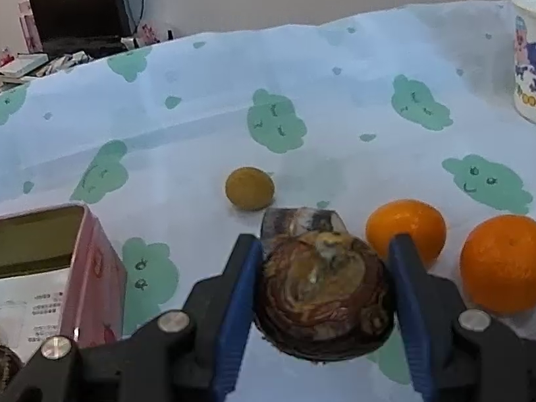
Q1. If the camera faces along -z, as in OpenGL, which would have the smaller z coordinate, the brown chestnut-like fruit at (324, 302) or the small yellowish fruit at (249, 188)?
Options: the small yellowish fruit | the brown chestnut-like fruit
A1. the small yellowish fruit

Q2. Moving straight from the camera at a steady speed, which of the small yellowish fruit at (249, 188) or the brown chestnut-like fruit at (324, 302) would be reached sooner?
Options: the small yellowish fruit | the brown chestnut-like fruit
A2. the brown chestnut-like fruit

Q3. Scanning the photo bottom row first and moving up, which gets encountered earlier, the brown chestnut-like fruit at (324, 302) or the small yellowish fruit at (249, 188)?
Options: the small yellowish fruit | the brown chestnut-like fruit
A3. the brown chestnut-like fruit

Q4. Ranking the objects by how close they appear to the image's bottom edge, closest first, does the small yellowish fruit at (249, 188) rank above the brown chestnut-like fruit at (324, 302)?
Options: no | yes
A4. no

